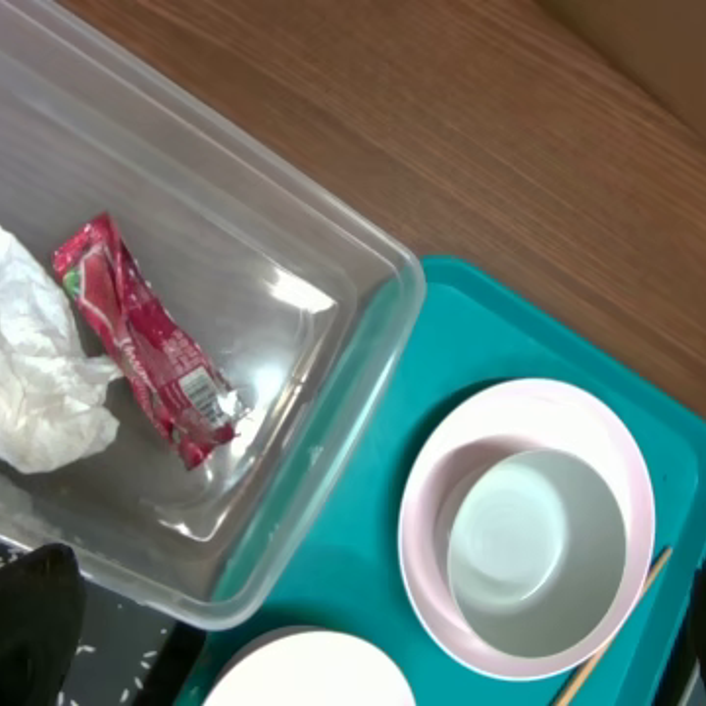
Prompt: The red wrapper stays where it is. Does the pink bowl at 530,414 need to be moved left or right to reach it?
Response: left

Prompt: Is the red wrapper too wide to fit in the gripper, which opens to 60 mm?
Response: no

